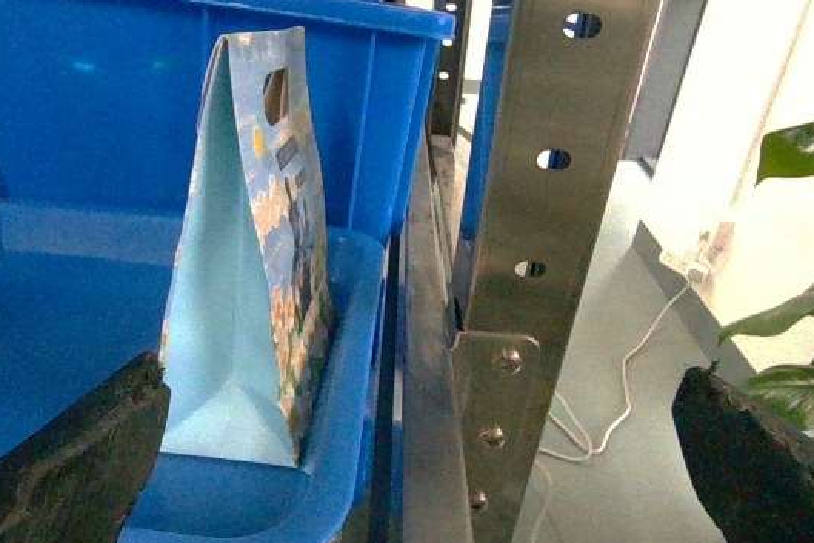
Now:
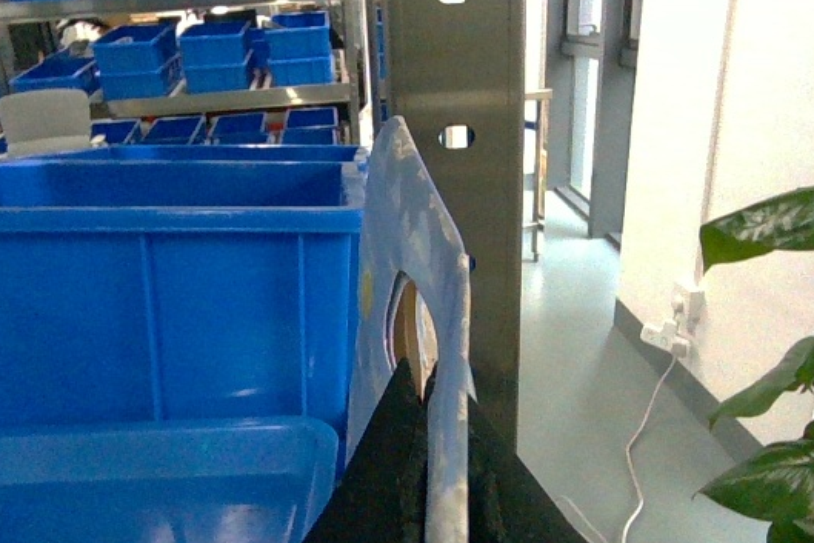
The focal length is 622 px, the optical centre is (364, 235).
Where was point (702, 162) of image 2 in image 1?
[764, 85]
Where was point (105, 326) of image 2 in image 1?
[156, 108]
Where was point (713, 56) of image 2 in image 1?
out of view
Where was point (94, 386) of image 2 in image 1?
[139, 170]
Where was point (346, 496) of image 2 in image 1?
on the gripper
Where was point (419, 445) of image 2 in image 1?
on the gripper
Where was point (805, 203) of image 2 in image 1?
out of view
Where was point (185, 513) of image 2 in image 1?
hidden
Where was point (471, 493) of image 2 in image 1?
on the gripper
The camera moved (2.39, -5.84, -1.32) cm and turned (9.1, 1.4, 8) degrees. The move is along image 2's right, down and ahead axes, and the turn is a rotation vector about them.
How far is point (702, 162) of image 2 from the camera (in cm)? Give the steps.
Same point in image 1: (764, 85)
Lens distortion: small
Without the rotation = (764, 85) rotated by (-9.1, -1.4, -8) degrees = (714, 137)
Disparity in y = 137 - 162 = -25 px
Pixels from centre = 137 - 235 = -98 px
Depth = (focal length · move down - pixels from centre · move ahead) / disparity = (622 · (-5.84) - (-98) · (-1.32)) / (-25) = (-3632.48 - 129.36) / (-25) = -3761.84 / (-25) = 150.5 cm
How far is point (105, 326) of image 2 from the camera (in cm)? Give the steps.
Same point in image 1: (156, 108)
Lens distortion: small
Without the rotation = (156, 108) rotated by (-9.1, -1.4, -8) degrees = (134, 238)
Disparity in y = 238 - 326 = -88 px
Pixels from centre = 238 - 235 = 3 px
Depth = (focal length · move down - pixels from centre · move ahead) / disparity = (622 · (-5.84) - 3 · (-1.32)) / (-88) = (-3632.48 - (-3.96)) / (-88) = -3628.52 / (-88) = 41.2 cm
